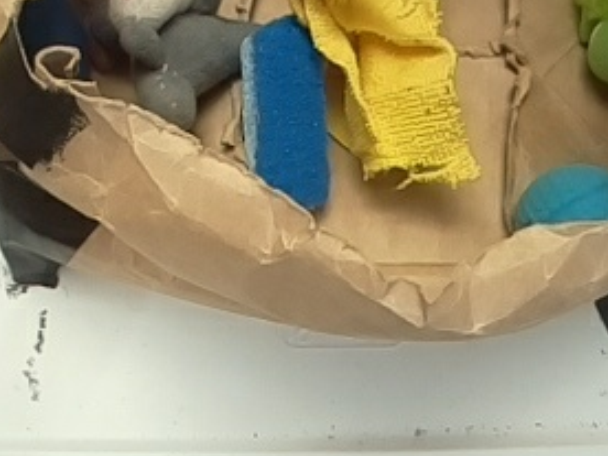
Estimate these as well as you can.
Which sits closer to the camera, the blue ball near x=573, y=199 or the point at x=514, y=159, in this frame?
blue ball near x=573, y=199

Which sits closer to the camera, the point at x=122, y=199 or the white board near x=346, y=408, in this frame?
point at x=122, y=199

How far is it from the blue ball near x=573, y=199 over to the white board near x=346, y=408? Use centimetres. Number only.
11.2

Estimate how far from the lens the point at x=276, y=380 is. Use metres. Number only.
0.285

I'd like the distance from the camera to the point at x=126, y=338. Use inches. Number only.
11.2

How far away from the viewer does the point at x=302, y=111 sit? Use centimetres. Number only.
27.0

